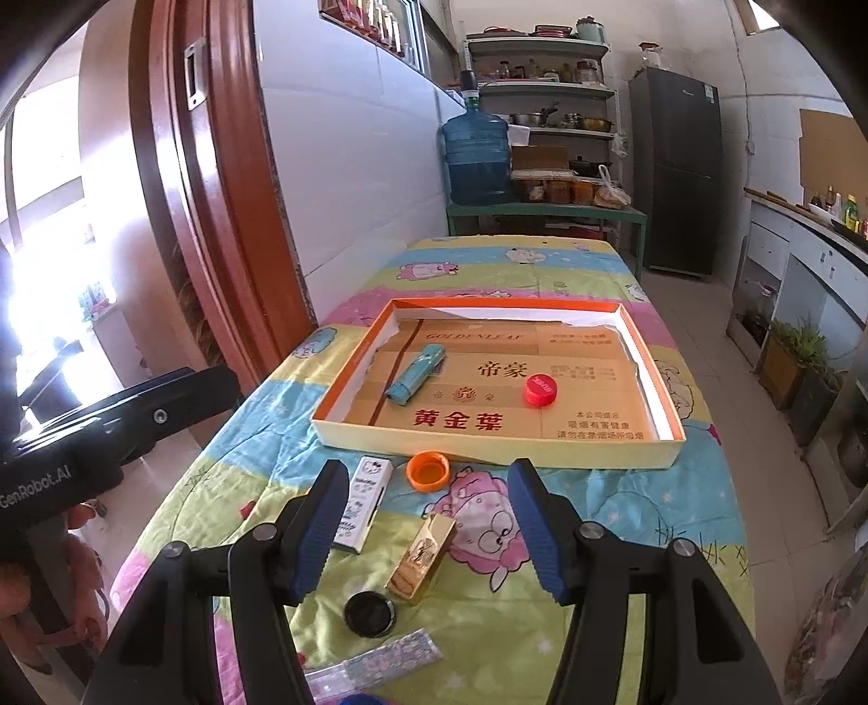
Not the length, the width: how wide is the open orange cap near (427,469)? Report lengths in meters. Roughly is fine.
around 0.03 meters
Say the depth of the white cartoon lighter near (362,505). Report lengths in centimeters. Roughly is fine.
around 22 centimeters
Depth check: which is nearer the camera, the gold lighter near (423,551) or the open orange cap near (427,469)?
the gold lighter
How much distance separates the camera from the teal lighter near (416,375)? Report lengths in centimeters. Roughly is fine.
around 32 centimeters
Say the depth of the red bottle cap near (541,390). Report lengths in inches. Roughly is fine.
around 11 inches
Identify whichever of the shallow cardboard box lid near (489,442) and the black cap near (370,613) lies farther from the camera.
the shallow cardboard box lid
